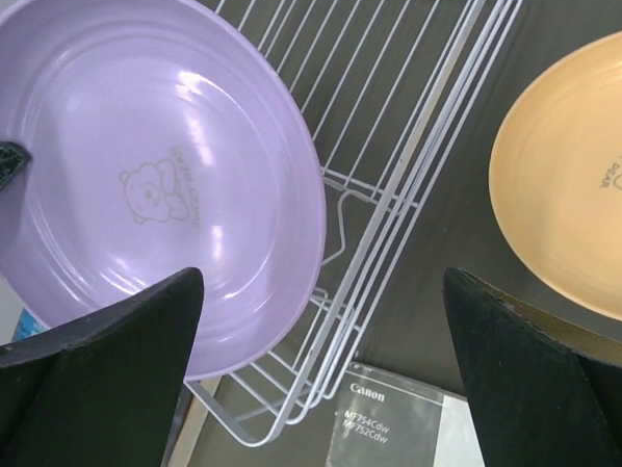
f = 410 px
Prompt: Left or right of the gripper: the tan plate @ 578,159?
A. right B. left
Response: A

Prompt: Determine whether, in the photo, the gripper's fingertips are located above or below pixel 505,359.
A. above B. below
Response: A

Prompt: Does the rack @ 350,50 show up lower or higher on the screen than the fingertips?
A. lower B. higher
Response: B

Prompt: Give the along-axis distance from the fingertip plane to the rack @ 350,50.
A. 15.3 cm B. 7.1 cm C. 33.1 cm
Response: C

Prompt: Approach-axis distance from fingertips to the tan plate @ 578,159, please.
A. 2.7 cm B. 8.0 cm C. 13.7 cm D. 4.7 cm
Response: C

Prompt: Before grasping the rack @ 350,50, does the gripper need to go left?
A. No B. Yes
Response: A

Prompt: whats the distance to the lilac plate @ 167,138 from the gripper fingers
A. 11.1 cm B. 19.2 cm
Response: A

